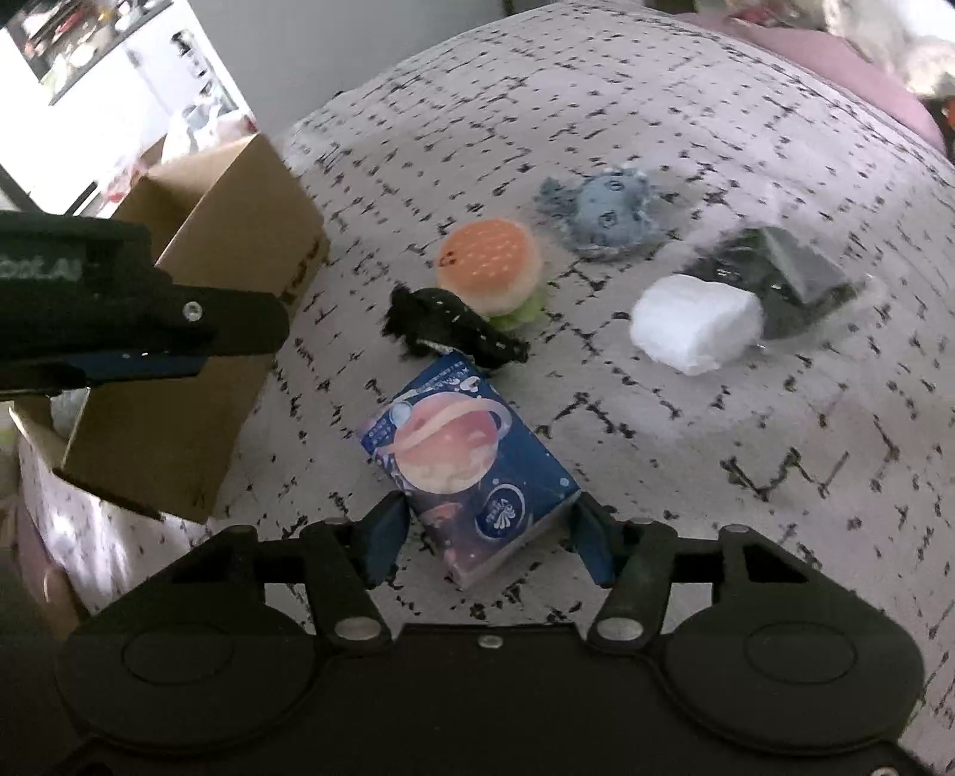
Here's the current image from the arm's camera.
Q1. If a hand at the photo's centre retreats from the box @ (230, 219), does it go left or right? Format: JSON
A1. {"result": "right"}

Q2. If a spotlight sweeping sideways lit the blue tissue pack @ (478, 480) first and then the white soft block @ (691, 324), which way was it moving, left or right? Format: JSON
A2. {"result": "right"}

Q3. If every pixel's y is replaced by the image height minus y, which side of the white soft block @ (691, 324) does the blue tissue pack land on, right or left? Format: JSON
A3. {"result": "left"}

Q4. If y counts upward from the bottom of the image, does max(y of the blue tissue pack, y of the white soft block @ (691, 324)) equal the y of the blue tissue pack? Format: JSON
A4. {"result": "no"}

